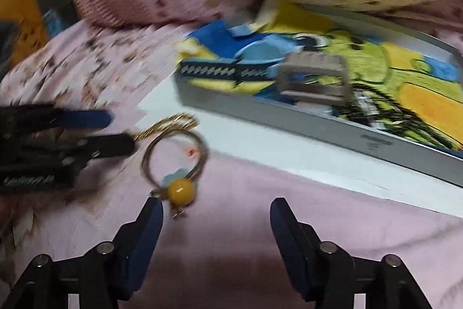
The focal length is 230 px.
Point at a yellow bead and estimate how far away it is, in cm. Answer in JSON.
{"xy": [181, 189], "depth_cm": 14.7}
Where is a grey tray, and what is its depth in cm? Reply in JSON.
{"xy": [352, 136], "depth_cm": 14.9}
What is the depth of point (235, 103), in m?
0.188
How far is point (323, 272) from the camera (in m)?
0.065
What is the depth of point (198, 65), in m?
0.190
